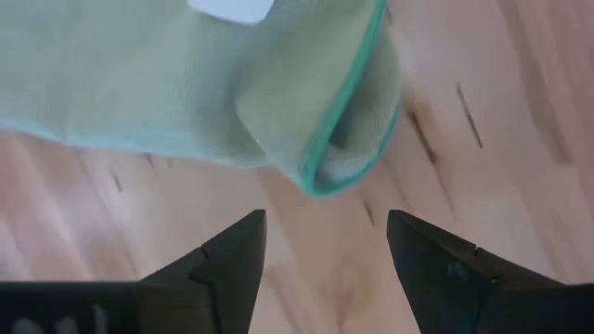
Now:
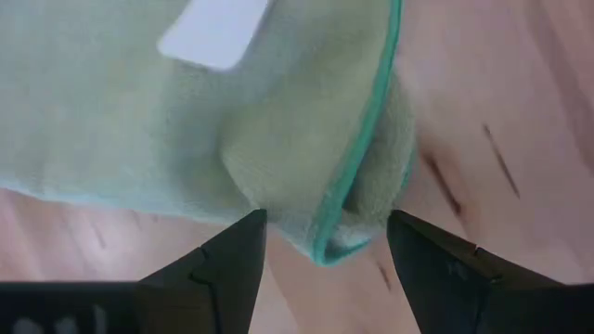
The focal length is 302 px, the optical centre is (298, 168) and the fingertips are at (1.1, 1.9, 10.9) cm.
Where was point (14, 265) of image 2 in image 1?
[33, 207]
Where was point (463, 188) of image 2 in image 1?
[438, 140]
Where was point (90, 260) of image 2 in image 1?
[107, 201]
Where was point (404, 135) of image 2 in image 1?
[391, 92]
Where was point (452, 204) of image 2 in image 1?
[428, 153]
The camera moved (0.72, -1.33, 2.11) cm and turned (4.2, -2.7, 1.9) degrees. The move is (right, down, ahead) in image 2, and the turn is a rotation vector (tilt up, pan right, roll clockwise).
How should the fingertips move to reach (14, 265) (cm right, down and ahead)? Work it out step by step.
Same point in image 1: (33, 207)
Lens distortion: small
Corrected for the turn = (33, 207) rotated by (-4.2, 2.7, -1.9) degrees = (56, 236)
Disparity in x = 56 - 14 = 42 px
Pixels from centre = 56 - 298 = -242 px
Depth = (focal length * move right - pixels from centre * move ahead) / disparity = (302 * 0.72 - (-242) * 2.11) / 42 = (217.44 - (-510.62)) / 42 = 728.06 / 42 = 17.3 cm
Right of the camera = (x - centre x) * depth / focal length = (14 - 298) * 17.3 / 302 = -16.3 cm
Down from the camera = (y - centre y) * depth / focal length = (265 - 168) * 17.3 / 302 = 5.6 cm
Offset = (right, down, depth) - fingertips = (-16.3, 5.6, 17.3) - (1.1, 1.9, 10.9) = (-17.4, 3.7, 6.4) cm
Between the fingers? no
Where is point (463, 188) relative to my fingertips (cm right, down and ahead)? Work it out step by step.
Same point in image 1: (438, 140)
Lens distortion: small
Corrected for the turn = (438, 140) rotated by (-4.2, 2.7, -1.9) degrees = (454, 157)
Disparity in y = 157 - 188 = -31 px
Pixels from centre = 157 - 168 = -11 px
Depth = (focal length * move down - pixels from centre * move ahead) / disparity = (302 * (-1.33) - (-11) * 2.11) / (-31) = (-401.66 - (-23.21)) / (-31) = -378.45 / (-31) = 12.2 cm
Right of the camera = (x - centre x) * depth / focal length = (463 - 298) * 12.2 / 302 = 6.7 cm
Down from the camera = (y - centre y) * depth / focal length = (188 - 168) * 12.2 / 302 = 0.8 cm
Offset = (right, down, depth) - fingertips = (6.7, 0.8, 12.2) - (1.1, 1.9, 10.9) = (5.6, -1.1, 1.3) cm
Between the fingers? no
